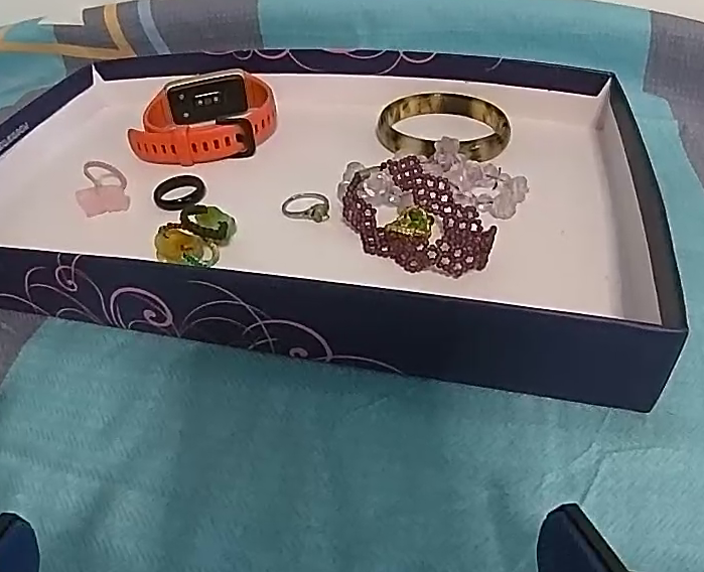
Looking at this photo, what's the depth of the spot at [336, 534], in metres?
The camera is 0.136 metres from the spot at [336, 534].
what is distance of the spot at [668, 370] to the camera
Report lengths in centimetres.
I'd say 14.5 centimetres.
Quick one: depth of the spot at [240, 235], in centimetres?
22.9 centimetres.
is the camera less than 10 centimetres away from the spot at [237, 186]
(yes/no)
No
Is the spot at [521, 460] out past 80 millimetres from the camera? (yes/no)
Yes
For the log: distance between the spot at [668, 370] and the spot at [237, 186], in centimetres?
Around 18.3 centimetres.
